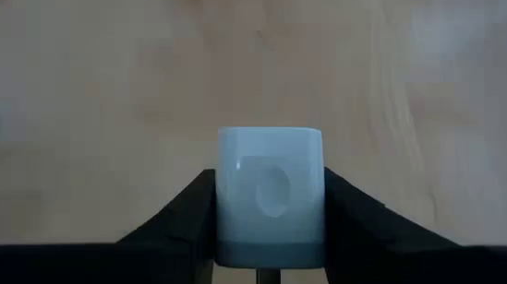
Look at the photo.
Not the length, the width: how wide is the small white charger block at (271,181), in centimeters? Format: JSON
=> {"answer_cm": 2.9}
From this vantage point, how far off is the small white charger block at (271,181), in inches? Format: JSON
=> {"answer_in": 3.2}
